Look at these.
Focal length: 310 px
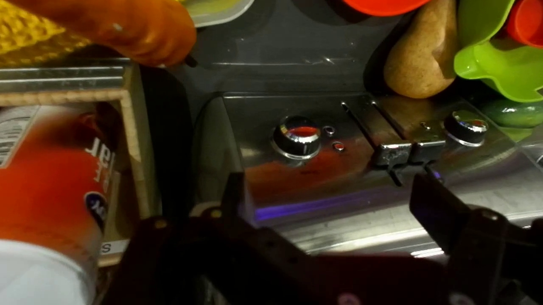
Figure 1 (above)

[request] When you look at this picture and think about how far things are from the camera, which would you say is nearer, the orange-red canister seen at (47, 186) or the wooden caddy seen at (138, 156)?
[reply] orange-red canister
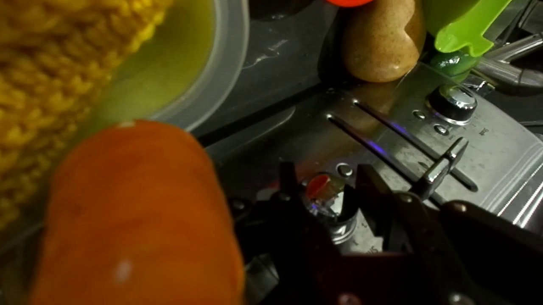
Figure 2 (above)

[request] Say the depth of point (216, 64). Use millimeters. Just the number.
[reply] 103
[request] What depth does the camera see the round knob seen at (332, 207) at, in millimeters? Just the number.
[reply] 159
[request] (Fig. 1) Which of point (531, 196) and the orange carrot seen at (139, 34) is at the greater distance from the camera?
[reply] point (531, 196)
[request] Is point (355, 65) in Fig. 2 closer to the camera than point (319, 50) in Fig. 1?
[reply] Yes.
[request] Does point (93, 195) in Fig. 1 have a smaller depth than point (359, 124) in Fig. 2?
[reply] Yes.
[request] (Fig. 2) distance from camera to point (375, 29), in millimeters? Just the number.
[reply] 225
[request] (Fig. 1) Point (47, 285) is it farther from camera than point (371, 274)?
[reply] Yes.
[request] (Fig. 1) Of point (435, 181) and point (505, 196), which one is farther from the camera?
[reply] point (505, 196)
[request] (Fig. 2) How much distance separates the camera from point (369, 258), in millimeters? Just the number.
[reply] 95
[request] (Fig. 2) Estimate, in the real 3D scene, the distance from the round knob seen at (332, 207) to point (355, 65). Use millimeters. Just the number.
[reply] 134
